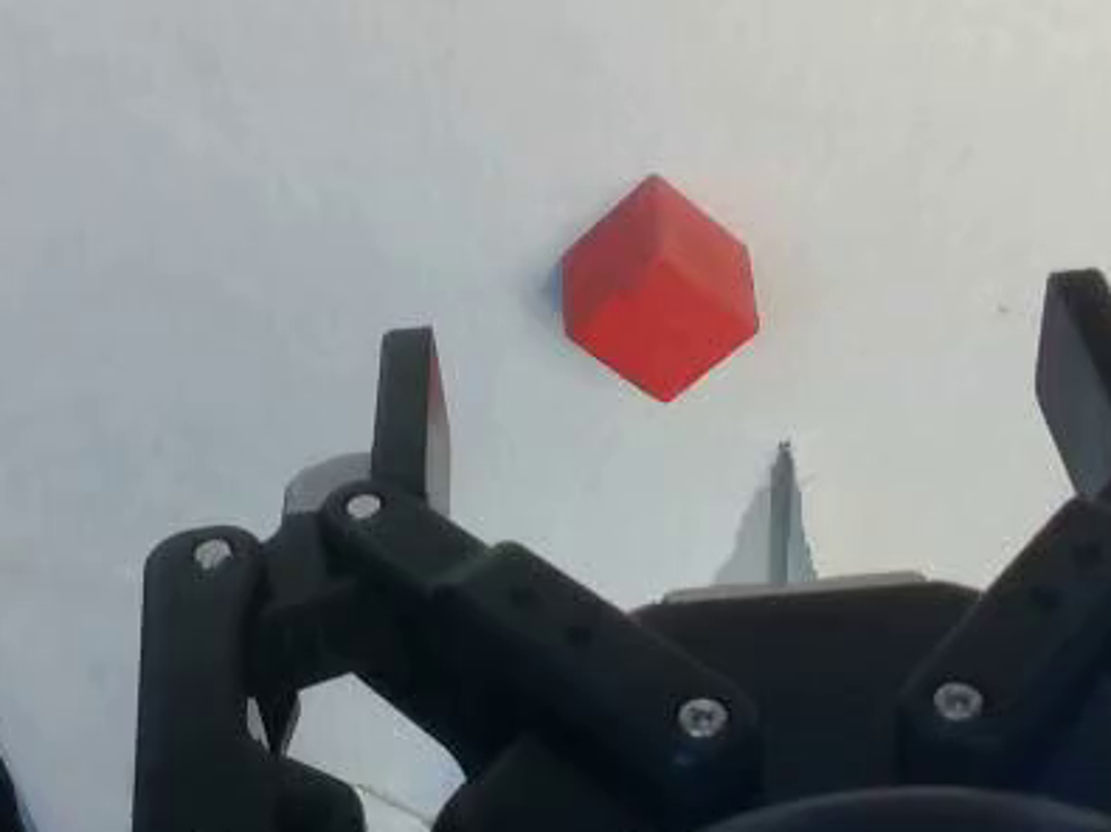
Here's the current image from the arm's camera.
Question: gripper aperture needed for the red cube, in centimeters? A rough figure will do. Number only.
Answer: 7

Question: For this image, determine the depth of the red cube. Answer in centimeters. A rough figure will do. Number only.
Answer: 58

